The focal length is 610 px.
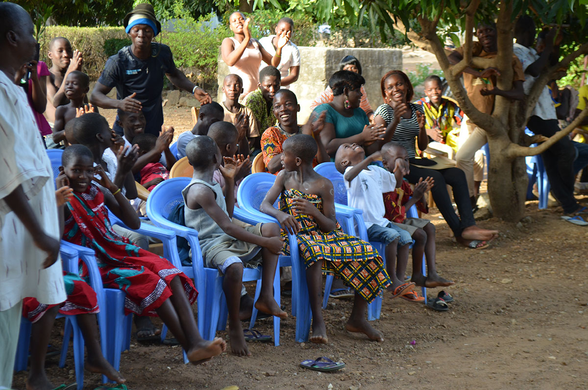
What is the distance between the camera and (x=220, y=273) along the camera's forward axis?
3516mm

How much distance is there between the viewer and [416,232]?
467 centimetres

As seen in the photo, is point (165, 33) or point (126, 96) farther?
point (165, 33)

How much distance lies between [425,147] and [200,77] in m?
8.87

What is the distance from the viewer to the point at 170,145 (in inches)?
210

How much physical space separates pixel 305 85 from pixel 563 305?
19.4 ft

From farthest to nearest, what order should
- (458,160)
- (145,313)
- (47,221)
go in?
(458,160)
(145,313)
(47,221)

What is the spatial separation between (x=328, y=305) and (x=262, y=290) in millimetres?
1030

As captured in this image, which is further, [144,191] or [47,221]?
[144,191]

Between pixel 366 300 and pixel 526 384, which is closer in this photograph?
pixel 526 384

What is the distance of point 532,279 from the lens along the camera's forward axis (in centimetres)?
534

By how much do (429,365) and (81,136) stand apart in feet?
8.29

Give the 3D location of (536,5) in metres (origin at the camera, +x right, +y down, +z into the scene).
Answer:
(1.98, -1.54, 4.98)

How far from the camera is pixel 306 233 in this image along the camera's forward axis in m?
4.02

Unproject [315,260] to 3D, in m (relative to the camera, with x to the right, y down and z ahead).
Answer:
(0.13, 0.41, 3.78)

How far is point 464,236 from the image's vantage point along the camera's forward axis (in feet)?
20.3

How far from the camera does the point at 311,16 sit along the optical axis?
10.0 m

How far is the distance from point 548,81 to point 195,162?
191 inches

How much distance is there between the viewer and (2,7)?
2.16 m

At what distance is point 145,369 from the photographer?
3264 mm

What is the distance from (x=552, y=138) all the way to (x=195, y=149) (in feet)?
13.6

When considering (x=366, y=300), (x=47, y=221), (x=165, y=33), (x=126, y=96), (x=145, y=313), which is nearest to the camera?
(x=47, y=221)

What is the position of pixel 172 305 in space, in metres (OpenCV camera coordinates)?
(-0.63, 0.57, 3.15)
